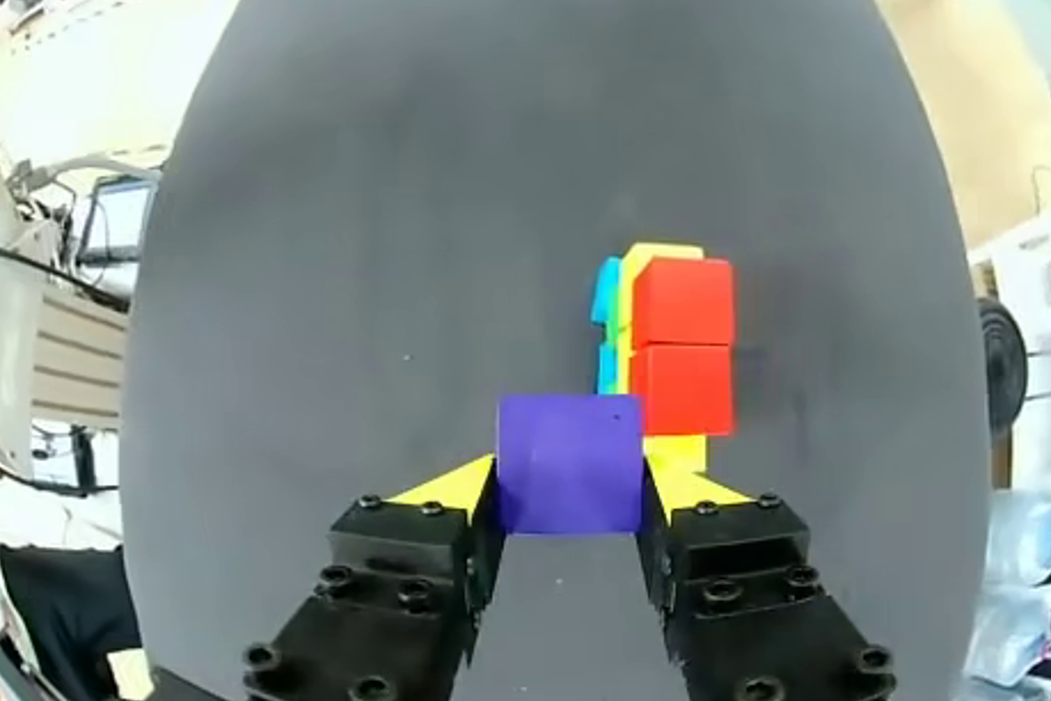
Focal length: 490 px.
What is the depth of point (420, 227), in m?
0.278
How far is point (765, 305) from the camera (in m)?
0.294
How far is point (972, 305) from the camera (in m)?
0.322
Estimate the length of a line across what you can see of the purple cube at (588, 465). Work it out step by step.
True span ≈ 2.9 cm
Opposite edges: (495, 465), (642, 465)
Apparent span = 642 - 495 = 147 px
